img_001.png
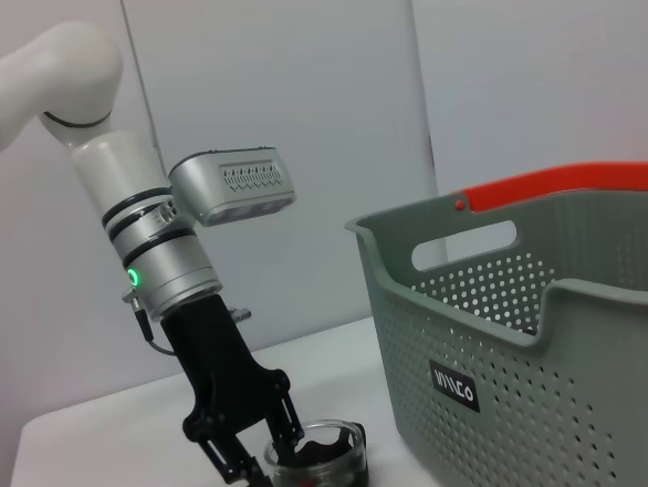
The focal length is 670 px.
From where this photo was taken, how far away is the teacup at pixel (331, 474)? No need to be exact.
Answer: Around 50 cm
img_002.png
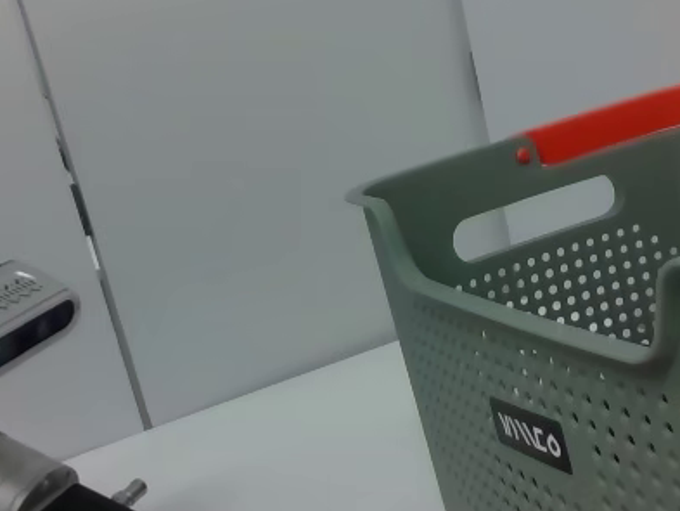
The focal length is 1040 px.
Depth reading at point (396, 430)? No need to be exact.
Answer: Around 76 cm
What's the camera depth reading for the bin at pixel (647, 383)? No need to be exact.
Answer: Around 36 cm
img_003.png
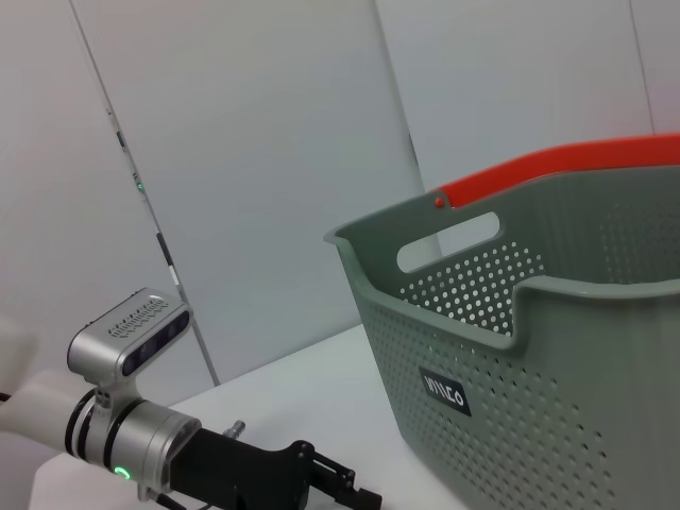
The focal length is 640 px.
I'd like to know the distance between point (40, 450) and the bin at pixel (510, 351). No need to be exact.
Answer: Around 70 cm
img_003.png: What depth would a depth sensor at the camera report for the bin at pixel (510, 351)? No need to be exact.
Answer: Around 32 cm
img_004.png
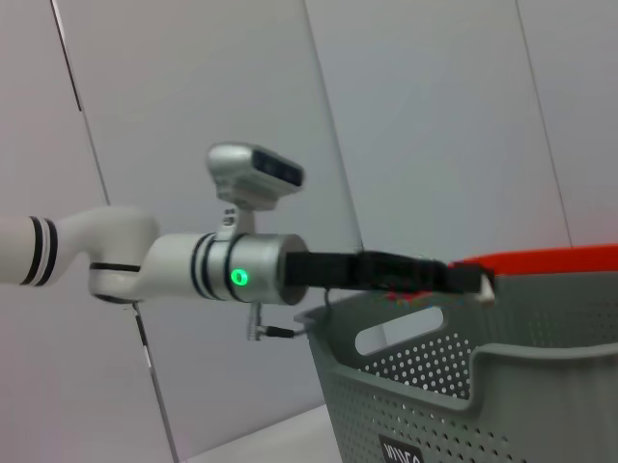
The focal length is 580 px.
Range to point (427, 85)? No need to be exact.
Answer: Around 76 cm
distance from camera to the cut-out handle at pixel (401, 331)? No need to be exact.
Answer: Around 96 cm
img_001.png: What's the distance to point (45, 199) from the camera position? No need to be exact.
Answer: Around 81 cm
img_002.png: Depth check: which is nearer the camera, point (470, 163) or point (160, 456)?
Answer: Point (470, 163)
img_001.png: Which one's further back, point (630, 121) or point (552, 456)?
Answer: Point (630, 121)
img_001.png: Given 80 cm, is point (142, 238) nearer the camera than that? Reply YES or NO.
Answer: YES
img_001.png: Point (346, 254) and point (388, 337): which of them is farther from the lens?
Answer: Point (346, 254)
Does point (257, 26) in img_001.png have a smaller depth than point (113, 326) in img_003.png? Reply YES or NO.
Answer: NO
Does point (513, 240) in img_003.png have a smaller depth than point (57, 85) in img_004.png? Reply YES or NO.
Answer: YES
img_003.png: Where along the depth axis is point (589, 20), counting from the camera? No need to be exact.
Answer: Around 58 cm
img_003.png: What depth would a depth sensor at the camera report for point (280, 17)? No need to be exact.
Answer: Around 83 cm
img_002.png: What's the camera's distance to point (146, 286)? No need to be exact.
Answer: Around 88 cm
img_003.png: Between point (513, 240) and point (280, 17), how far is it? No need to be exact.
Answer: Around 44 cm
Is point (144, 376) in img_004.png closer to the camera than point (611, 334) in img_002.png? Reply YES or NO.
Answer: NO
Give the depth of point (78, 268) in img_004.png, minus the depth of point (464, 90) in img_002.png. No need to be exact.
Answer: -15 cm
